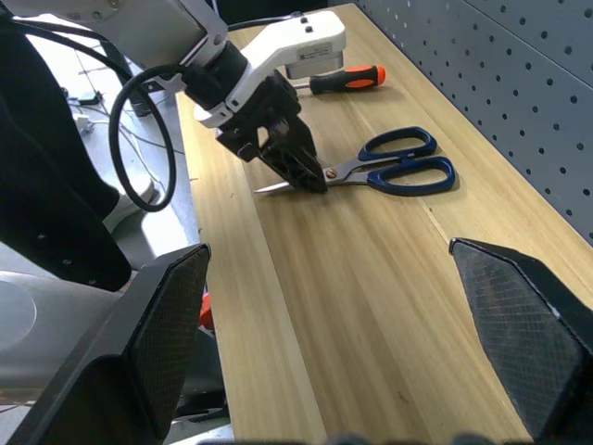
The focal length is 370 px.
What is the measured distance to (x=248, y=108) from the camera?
0.273 m

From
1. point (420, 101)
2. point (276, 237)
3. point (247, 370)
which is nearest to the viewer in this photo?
point (247, 370)

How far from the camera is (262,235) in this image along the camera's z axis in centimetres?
32.7

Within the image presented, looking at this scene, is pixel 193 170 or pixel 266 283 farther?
pixel 193 170

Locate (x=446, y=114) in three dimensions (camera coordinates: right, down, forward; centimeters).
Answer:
(16.7, -11.8, 39.5)

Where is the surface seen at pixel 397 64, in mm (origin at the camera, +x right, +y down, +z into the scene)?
(132, -201, 461)

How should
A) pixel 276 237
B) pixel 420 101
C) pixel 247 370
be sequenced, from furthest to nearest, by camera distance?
pixel 420 101 > pixel 276 237 > pixel 247 370

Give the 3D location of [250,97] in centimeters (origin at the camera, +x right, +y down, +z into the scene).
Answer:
(-3.1, -9.2, 26.8)

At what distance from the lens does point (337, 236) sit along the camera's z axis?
1.050 feet

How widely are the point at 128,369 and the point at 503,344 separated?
77mm

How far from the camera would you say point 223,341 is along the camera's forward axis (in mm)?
272

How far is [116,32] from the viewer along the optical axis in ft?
0.722

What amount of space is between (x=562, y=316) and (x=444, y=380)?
0.208 metres

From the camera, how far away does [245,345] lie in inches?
10.57

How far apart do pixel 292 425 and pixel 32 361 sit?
0.795 ft

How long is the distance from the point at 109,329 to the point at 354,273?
24.7cm

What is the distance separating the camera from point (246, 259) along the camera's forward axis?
12.32 inches

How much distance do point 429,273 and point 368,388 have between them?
103 millimetres

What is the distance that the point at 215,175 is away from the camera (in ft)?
1.240

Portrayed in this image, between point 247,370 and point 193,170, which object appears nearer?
point 247,370

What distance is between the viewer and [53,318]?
1.096ft

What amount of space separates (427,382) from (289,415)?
3.74 inches

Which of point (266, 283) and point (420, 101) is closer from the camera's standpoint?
point (266, 283)
